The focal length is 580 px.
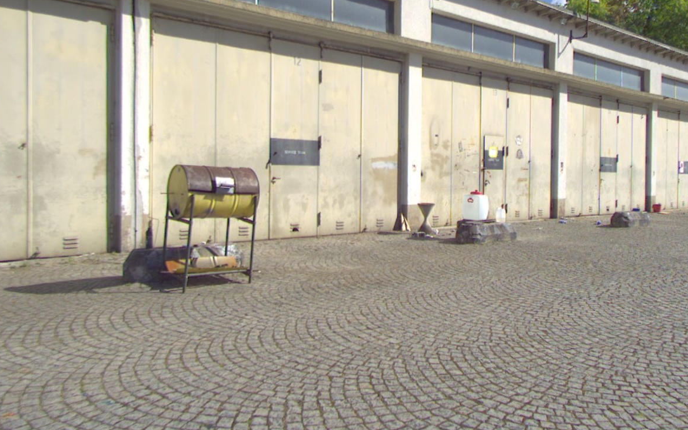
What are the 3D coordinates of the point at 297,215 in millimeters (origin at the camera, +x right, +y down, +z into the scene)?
(-864, 7, 10985)

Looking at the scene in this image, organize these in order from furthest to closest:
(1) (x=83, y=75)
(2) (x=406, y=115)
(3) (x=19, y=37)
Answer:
1. (2) (x=406, y=115)
2. (1) (x=83, y=75)
3. (3) (x=19, y=37)

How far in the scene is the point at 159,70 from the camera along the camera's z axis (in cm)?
919

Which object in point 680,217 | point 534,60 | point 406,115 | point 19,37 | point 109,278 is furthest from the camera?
point 680,217

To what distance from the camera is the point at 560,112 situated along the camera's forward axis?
16.2 metres

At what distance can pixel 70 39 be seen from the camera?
8.38 meters

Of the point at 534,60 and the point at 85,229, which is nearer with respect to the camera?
the point at 85,229

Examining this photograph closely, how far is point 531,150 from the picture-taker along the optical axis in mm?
15557

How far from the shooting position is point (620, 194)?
18754 mm

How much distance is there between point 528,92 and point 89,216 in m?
11.4

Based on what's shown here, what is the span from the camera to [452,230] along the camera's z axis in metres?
12.1

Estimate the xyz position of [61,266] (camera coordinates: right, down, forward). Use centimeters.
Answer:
(-364, 64, 772)

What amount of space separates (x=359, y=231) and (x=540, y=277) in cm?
497

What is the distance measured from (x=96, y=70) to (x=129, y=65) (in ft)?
1.56

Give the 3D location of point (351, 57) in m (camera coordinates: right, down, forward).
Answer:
(0.17, -3.03, 11.54)

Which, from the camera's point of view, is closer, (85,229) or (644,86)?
(85,229)

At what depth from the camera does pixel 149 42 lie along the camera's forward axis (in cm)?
900

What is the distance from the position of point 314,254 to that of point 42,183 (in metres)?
3.96

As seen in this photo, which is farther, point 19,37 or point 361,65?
point 361,65

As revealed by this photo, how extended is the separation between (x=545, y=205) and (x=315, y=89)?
26.8ft

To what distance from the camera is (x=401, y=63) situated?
1236 cm

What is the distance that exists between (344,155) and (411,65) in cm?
258

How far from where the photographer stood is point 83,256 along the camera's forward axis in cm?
843
